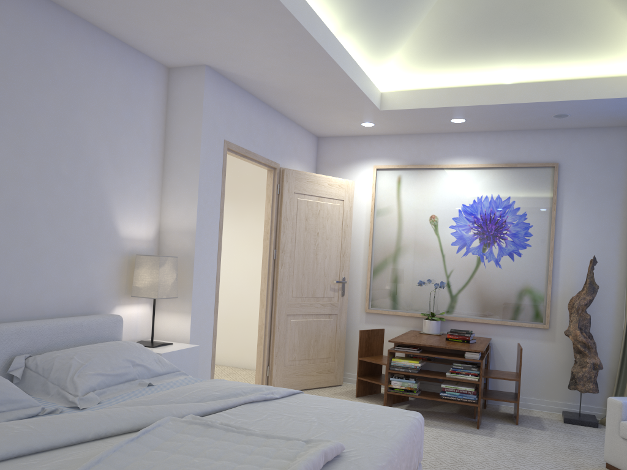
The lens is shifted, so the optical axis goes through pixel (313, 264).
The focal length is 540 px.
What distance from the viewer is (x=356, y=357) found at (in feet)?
17.9

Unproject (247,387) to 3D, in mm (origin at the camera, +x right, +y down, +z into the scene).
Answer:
(-327, 609, 2670)

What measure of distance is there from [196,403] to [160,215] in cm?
183

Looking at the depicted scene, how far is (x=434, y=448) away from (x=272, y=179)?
8.45ft

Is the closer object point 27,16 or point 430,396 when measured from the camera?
point 27,16

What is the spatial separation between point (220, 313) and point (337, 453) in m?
4.32

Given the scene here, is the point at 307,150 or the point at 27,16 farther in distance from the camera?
the point at 307,150

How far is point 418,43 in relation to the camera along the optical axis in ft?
13.7

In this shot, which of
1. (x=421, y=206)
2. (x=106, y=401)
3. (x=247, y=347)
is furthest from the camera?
(x=247, y=347)

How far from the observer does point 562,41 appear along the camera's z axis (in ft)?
12.8

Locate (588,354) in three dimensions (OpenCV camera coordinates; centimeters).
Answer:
(224, 74, 442)

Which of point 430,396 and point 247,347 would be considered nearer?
point 430,396

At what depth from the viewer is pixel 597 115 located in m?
4.33

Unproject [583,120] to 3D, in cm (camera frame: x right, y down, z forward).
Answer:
(224, -119, 450)

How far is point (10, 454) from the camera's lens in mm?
1722

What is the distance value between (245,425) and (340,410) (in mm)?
528

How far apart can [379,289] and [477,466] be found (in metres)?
2.29

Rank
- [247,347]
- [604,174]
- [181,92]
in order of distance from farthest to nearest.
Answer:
1. [247,347]
2. [604,174]
3. [181,92]

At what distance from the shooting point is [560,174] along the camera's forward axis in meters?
4.78

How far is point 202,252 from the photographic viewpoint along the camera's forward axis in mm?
3788

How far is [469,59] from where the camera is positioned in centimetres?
420

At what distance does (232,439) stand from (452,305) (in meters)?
3.56

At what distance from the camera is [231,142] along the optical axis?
406 centimetres
